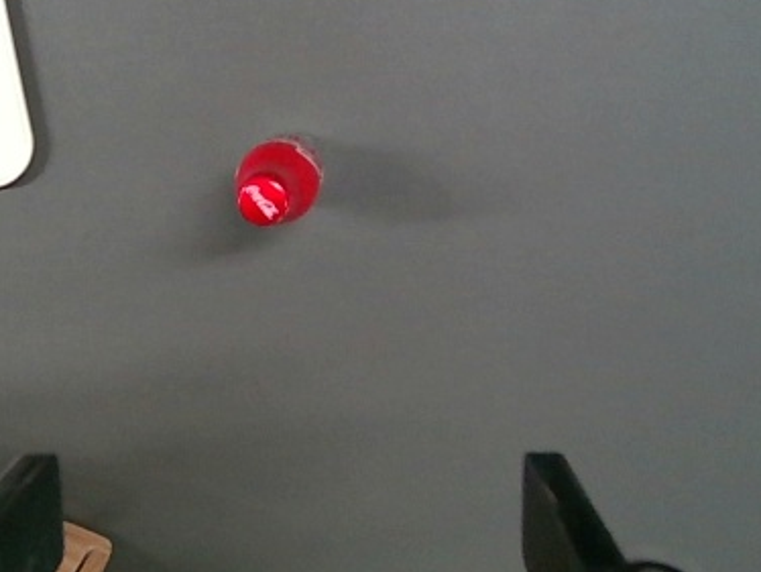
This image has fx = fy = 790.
Looking at the image, is the small red bottle at (277, 182) situated on the gripper's left or right?
left
Given the gripper's current pointing direction, how far ahead of the fingertips is the small red bottle at (277, 182)? Report lengths in millimetres. No need to be exact. Leave out the unit.
275
